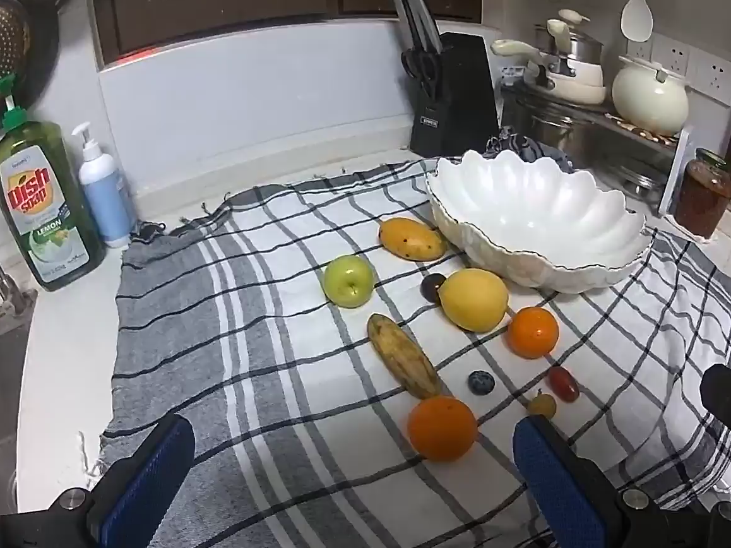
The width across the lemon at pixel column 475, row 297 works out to 6.1 centimetres.
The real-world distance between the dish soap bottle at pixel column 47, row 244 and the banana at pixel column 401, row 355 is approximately 45.3 centimetres.
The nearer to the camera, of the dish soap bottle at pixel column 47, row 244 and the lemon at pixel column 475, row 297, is the lemon.
